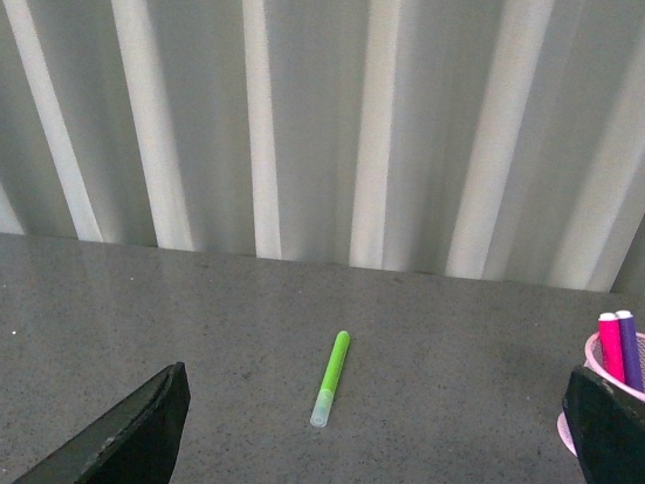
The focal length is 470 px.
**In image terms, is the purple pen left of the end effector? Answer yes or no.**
no

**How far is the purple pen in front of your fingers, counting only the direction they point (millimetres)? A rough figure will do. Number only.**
225

